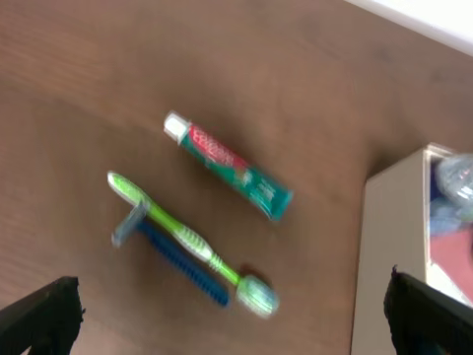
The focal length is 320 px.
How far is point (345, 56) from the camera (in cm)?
43.3
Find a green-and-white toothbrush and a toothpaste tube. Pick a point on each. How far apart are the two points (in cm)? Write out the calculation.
Green-and-white toothbrush: pixel (256, 295), depth ≈ 26.9 cm
Toothpaste tube: pixel (267, 193), depth ≈ 31.6 cm
Gap in the image plane ≈ 8.5 cm
Depth gap = 31.6 - 26.9 = 4.7 cm
Total distance = sqrt(gap in the image plane^2 + depth gap^2) = sqrt(8.5^2 + 4.7^2) = 9.7 cm
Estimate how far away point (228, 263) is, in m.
0.29
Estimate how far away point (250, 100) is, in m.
0.37
